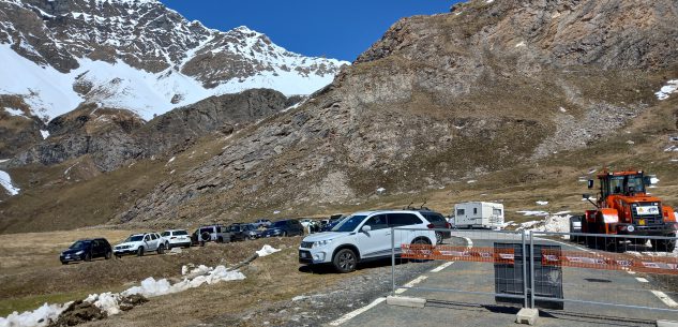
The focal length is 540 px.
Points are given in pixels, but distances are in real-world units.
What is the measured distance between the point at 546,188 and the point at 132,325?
5467 centimetres

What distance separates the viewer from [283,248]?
25.9 metres

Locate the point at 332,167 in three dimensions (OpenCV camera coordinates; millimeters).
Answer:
(-876, 584, 74000)

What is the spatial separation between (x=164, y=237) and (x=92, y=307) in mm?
27443

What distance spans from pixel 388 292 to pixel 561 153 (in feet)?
210

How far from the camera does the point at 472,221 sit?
130ft

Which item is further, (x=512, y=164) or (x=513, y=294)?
(x=512, y=164)

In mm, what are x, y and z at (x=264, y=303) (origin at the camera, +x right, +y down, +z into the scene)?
(-1634, 3058, 11828)

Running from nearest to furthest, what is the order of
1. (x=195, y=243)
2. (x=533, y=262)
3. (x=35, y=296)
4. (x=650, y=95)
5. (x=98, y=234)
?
1. (x=533, y=262)
2. (x=35, y=296)
3. (x=195, y=243)
4. (x=98, y=234)
5. (x=650, y=95)

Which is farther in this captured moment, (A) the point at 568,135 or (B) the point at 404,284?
(A) the point at 568,135

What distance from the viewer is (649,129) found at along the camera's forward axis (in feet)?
229

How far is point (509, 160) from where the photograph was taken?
2805 inches

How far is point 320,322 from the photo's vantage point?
9.70 meters

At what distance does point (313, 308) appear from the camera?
1097cm

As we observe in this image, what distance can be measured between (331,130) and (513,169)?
26.4m

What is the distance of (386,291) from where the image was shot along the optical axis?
496 inches

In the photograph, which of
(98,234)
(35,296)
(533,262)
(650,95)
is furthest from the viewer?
(650,95)

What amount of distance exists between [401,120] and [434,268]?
214 ft

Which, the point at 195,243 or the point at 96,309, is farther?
the point at 195,243

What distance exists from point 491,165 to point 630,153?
52.9 ft

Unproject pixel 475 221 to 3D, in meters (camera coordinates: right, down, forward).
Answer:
(9.85, 4.19, 39.28)

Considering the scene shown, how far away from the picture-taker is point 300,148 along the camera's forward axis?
78.8 m

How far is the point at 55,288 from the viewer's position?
2344 cm
